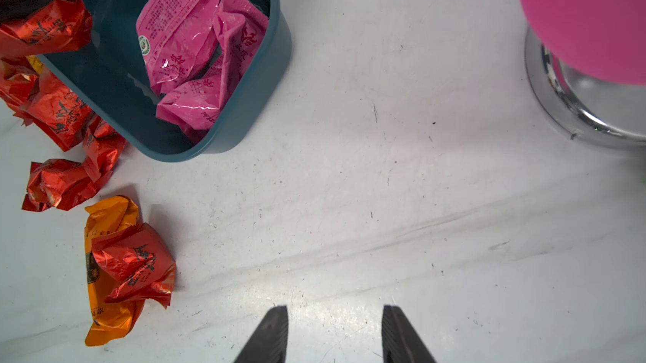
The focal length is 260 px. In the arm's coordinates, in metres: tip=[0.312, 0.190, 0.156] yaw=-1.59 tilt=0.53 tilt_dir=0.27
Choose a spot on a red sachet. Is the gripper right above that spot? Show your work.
Red sachet: pixel (131, 255)
Spot straight below the gripper: (365, 242)
Gap right in the picture ≈ -0.203 m
Gap up in the picture ≈ -0.010 m
Picture right, in the arm's axes = (cos(yaw), sin(yaw)) = (cos(-1.59), sin(-1.59)) = (-0.019, -1.000)
Picture up, in the arm's axes = (-sin(yaw), cos(yaw)) = (1.000, -0.019)
Move = gap right × picture right + gap up × picture up = -0.203 × (-0.019, -1.000) + (-0.010) × (1.000, -0.019) = (-0.006, 0.203) m
Goal = tip + move = (0.312, 0.190) + (-0.006, 0.203) = (0.306, 0.393) m
Distance to move = √((-0.006)² + 0.203²) = 0.203 m
Lined up (within 0.02 m)? 0.203 ≥ 0.02, so no
